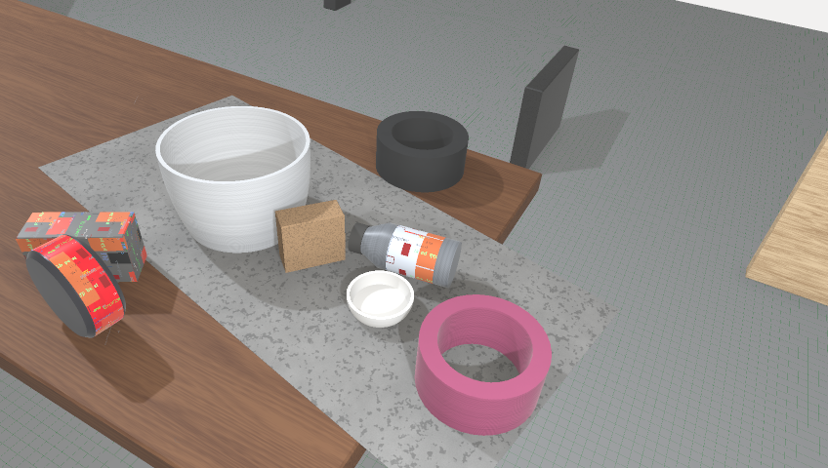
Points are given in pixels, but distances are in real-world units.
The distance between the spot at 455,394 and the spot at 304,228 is 21.7 centimetres.
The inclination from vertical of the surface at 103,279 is 35 deg.
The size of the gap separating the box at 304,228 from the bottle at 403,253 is 0.5 centimetres.
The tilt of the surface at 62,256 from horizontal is 12 deg.
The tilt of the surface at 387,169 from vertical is 0 deg.
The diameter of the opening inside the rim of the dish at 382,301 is 5.7 centimetres.
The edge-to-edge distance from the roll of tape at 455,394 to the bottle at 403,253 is 4.4 centimetres.
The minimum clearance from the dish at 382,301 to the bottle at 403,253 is 0.4 centimetres.
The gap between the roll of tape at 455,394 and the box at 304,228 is 13.4 centimetres.
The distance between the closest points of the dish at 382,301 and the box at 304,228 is 4.2 centimetres.
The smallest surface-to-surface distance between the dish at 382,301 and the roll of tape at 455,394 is 3.2 centimetres.
